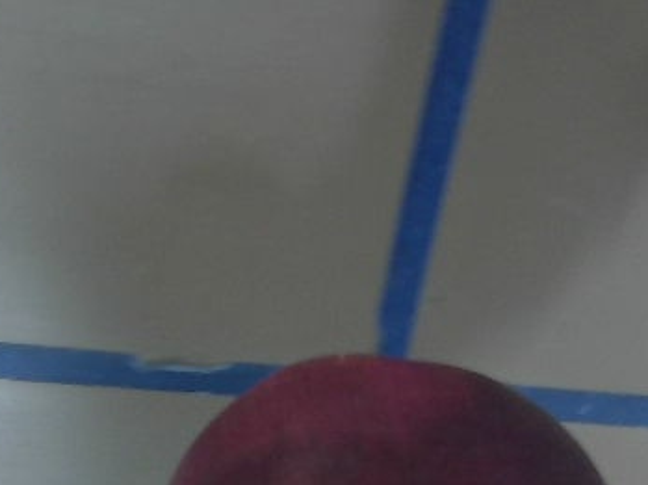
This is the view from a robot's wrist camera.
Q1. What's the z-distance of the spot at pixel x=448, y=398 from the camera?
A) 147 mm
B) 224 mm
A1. A)

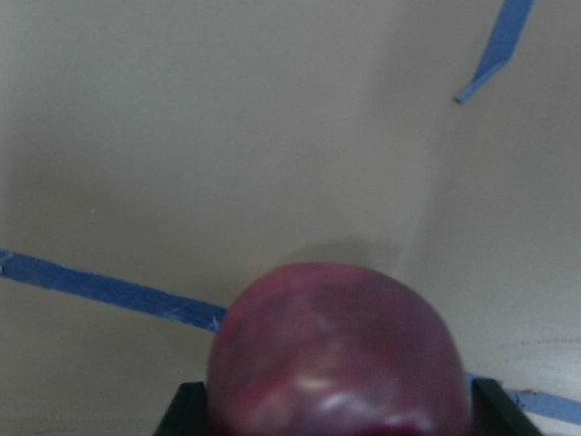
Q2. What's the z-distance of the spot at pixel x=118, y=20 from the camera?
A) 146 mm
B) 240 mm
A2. A)

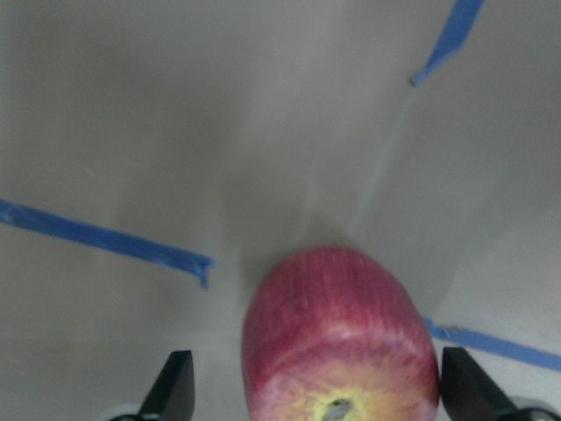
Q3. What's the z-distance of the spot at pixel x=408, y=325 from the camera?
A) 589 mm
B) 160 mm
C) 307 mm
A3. B)

